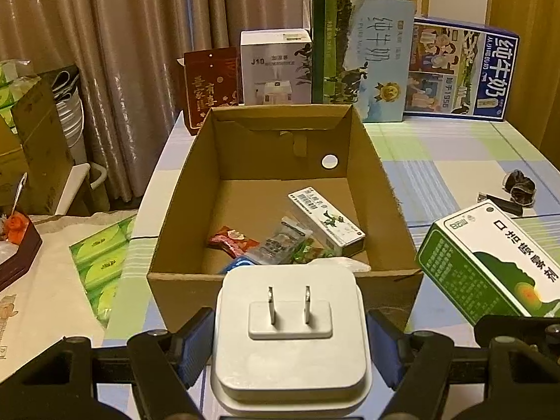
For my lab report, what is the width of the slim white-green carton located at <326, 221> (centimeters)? It measures about 4.6 cm.
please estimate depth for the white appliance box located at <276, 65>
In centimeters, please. 66.2 cm, roughly.
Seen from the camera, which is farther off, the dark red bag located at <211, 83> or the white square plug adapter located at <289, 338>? The dark red bag, it's more distant.
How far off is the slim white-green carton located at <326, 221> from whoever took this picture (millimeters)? 477 mm or so.
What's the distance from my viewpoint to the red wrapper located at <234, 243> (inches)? It's about 18.1 in away.
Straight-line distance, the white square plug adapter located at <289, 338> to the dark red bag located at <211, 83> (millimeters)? That's roughly 648 mm.
